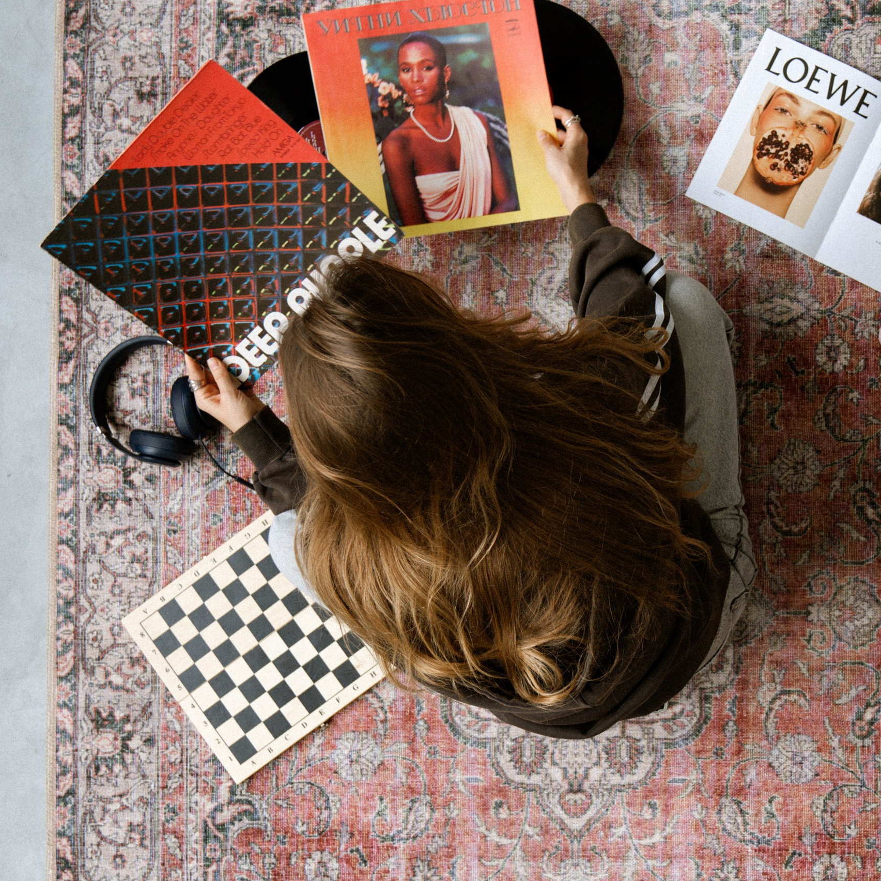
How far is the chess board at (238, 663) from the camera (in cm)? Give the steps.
Edge pixels: (191, 567), (311, 732)
True size parallel to the image plane ≈ 29.7 cm
Size in the image = √((311 − 191)² + (732 − 567)²) = 204 px
Focal length ≈ 1540 px
Depth = focal length × true size ÷ size in the image = 1540 × 29.7 ÷ 204 = 224.2 cm
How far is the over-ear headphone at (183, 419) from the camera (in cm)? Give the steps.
Edge pixels: (157, 336), (247, 487)
True size parallel to the image plane ≈ 25.3 cm
Size in the image = √((247 − 157)² + (487 − 336)²) = 176 px
Depth = focal length × true size ÷ size in the image = 1540 × 25.3 ÷ 176 = 221.4 cm
